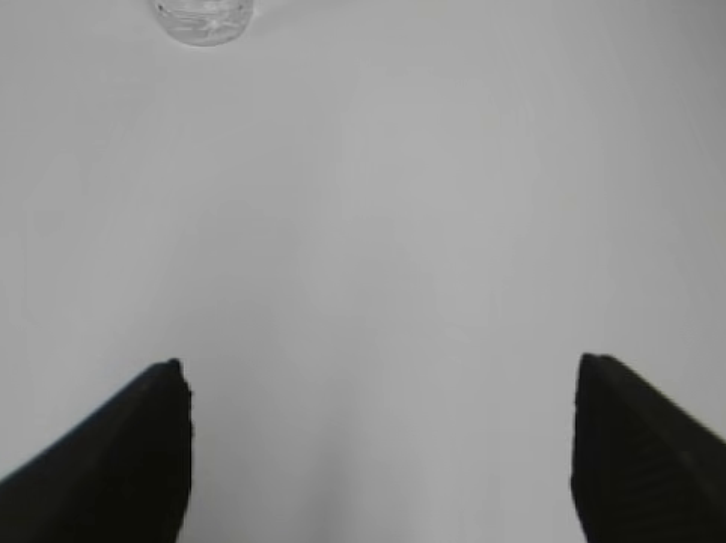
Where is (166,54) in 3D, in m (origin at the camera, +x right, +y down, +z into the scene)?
(-0.124, -0.138, 0.473)

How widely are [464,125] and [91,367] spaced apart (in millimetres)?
256

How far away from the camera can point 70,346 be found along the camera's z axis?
358mm

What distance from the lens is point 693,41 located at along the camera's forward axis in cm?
51.7

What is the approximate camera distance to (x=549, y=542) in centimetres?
32.2

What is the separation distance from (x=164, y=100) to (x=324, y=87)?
97 mm

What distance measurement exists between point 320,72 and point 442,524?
0.944 feet

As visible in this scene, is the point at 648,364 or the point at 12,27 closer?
the point at 648,364

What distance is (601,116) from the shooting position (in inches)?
18.48

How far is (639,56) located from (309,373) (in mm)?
329

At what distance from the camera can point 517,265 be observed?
15.79 inches

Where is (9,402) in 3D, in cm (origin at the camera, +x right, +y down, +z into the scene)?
(-15.8, 5.8, 34.0)

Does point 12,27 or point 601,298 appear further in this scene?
point 12,27

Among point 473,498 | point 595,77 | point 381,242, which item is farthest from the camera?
point 595,77

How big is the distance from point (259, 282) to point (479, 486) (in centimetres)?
14.9

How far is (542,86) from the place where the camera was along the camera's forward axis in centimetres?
48.2

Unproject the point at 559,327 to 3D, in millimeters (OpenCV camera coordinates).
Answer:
(102, 29, 381)

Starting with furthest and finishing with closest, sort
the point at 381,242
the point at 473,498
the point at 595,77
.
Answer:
the point at 595,77
the point at 381,242
the point at 473,498

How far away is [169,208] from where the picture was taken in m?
0.406

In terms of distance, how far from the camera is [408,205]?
41.9 centimetres

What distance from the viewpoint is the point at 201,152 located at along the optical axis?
429 mm

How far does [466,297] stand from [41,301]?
21.2 centimetres

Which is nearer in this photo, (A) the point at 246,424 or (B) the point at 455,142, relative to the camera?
(A) the point at 246,424
